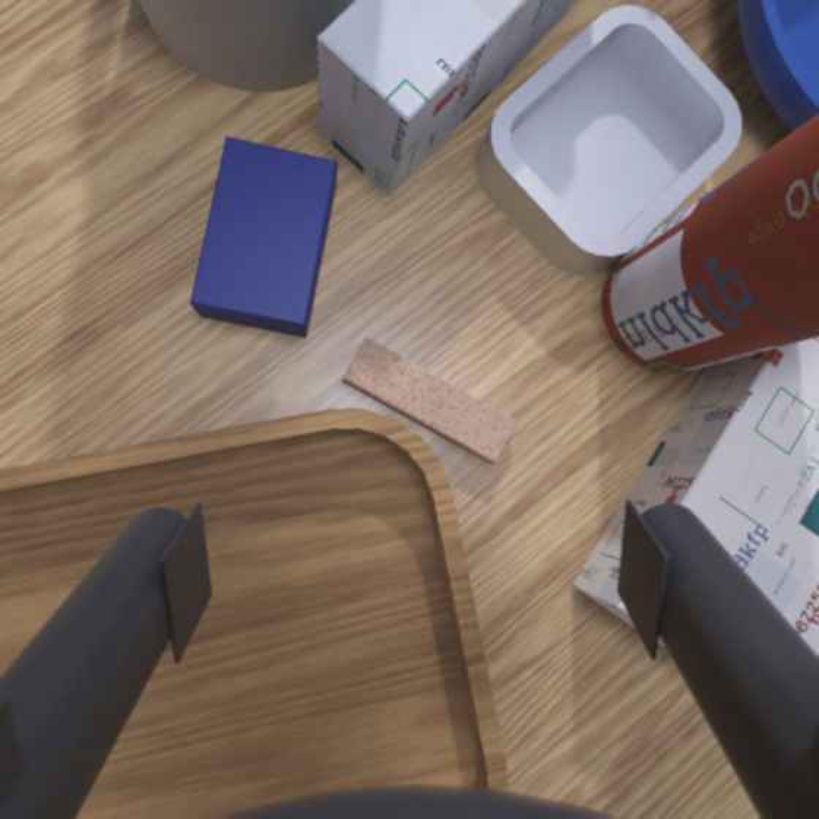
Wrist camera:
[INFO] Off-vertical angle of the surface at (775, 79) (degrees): 9 degrees
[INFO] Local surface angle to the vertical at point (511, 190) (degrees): 0 degrees
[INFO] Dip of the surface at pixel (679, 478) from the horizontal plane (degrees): 90 degrees
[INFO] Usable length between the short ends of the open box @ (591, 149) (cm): 7 cm
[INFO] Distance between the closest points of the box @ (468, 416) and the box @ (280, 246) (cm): 2 cm
